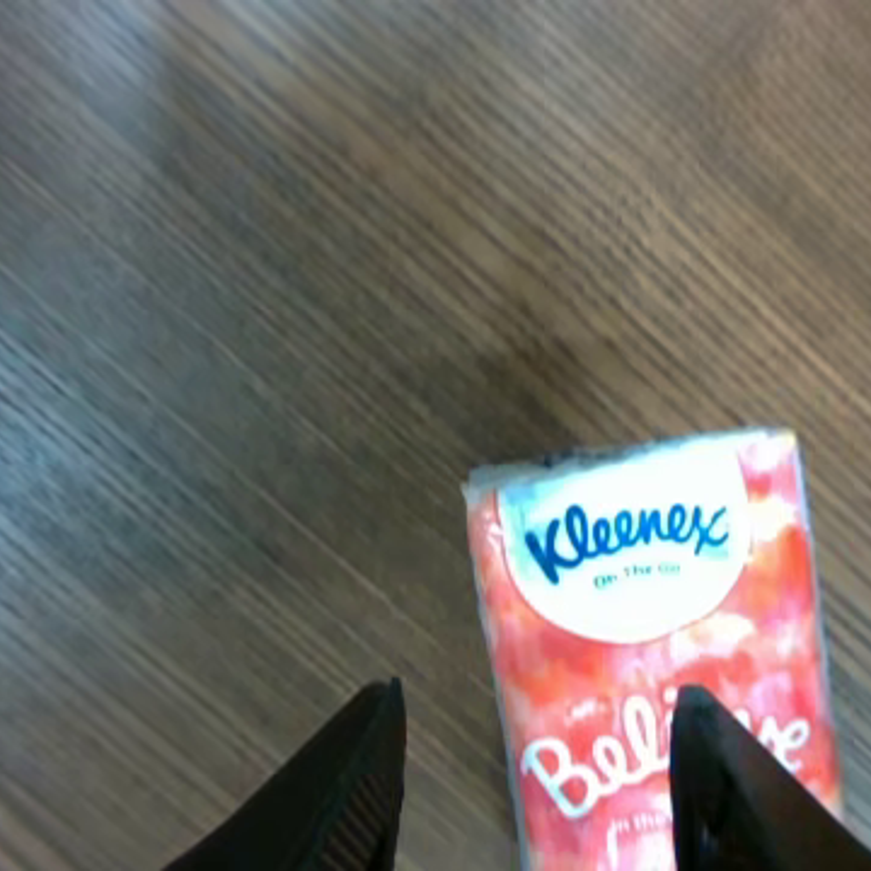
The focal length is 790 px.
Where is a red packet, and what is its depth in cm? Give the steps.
Location: (644, 543)
Edge pixels: (496, 681), (819, 631)
Apparent size = √((819 - 496)² + (681 - 631)²) = 327 px
Actual size ≈ 4.8 cm
Distance from the camera = focal length × actual size / apparent size = 790 × 4.8 / 327 = 11.6 cm
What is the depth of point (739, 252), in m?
0.142
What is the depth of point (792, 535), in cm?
11.5
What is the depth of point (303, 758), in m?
0.072
